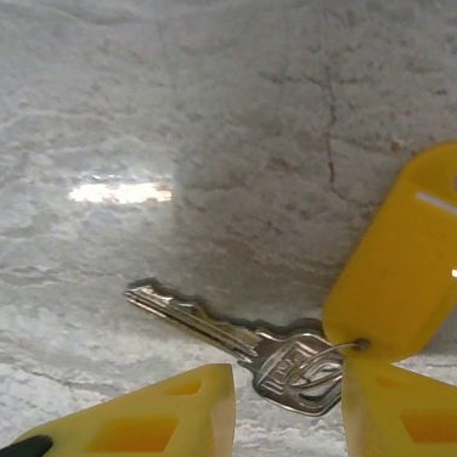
### Cropping in from just one edge, from which edge, top or bottom, would the yellow tag seen at (427, 246) survive longer than the silver key seen at (208, 325)?
Bottom.

### With x increasing rightward in the image, would sorting the list [the yellow tag seen at (427, 246), the silver key seen at (208, 325)] by ascending x leave it unchanged?
No.

### If the yellow tag seen at (427, 246) tows the silver key seen at (208, 325) behind it, which way is the pair heading in the image, right or left?
Right.

